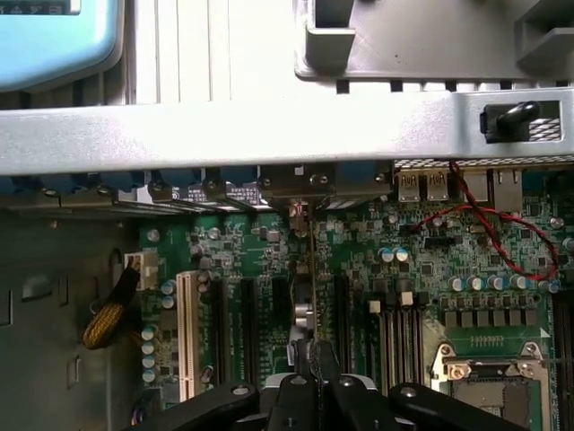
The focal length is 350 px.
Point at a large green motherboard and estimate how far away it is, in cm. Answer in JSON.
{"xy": [409, 300], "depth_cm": 21.7}
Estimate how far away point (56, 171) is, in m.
0.089
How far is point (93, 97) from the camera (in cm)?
26.4
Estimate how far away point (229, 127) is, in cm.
8.8
